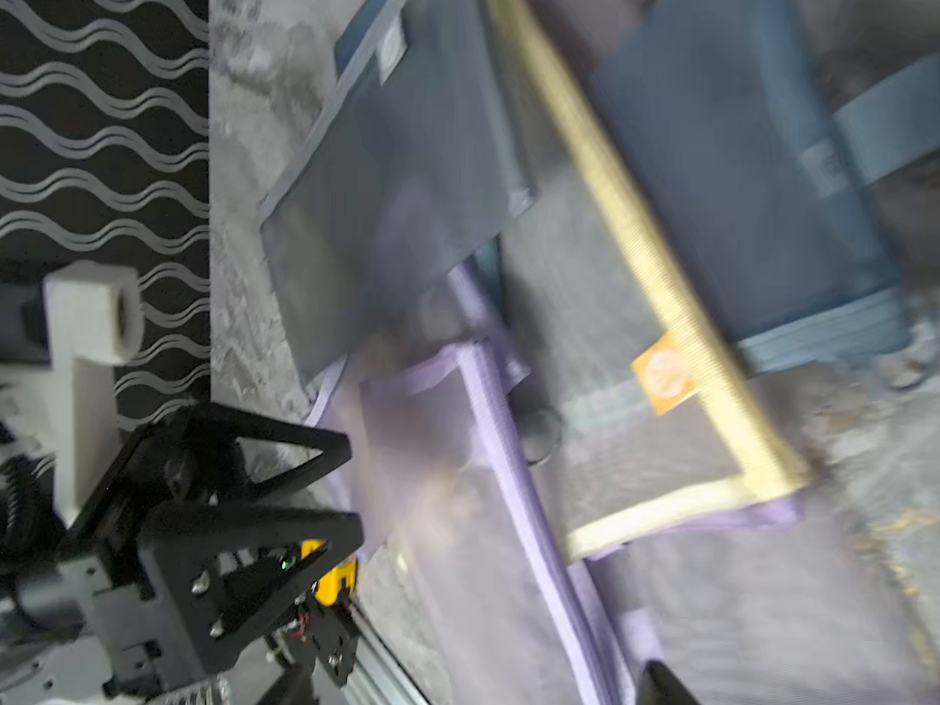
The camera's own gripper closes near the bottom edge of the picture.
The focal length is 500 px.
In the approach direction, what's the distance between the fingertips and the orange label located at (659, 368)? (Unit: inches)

4.3 in.

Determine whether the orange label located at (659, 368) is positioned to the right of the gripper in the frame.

yes

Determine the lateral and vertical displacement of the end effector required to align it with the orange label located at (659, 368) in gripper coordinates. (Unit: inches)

Right 2.5 in; up 0.8 in.

